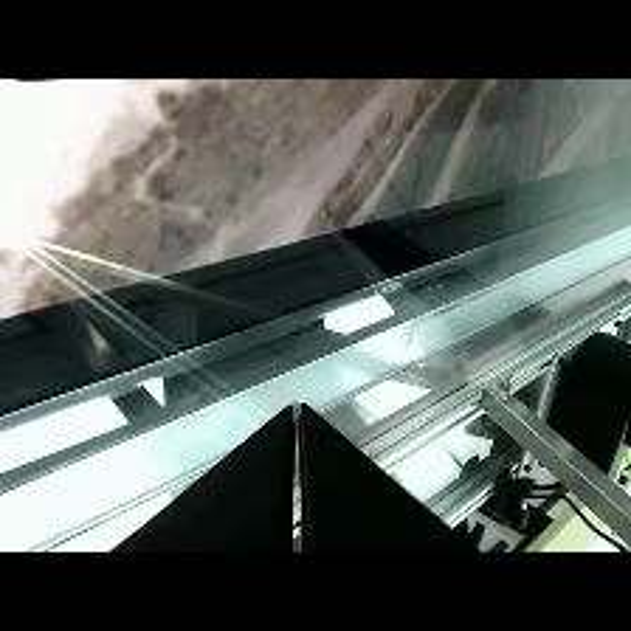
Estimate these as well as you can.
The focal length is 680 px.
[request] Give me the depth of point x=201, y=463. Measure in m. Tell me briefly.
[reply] Close to 0.361 m.
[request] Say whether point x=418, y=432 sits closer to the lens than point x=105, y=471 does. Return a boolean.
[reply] false
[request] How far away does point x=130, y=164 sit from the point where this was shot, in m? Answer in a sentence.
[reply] It's roughly 0.259 m from the lens.
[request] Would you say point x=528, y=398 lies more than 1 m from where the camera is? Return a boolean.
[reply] false
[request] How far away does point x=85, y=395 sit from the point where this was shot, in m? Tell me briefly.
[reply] Roughly 0.293 m.
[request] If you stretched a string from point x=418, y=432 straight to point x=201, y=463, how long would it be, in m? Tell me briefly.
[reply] Close to 0.207 m.
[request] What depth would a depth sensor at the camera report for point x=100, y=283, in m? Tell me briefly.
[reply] Around 0.274 m.
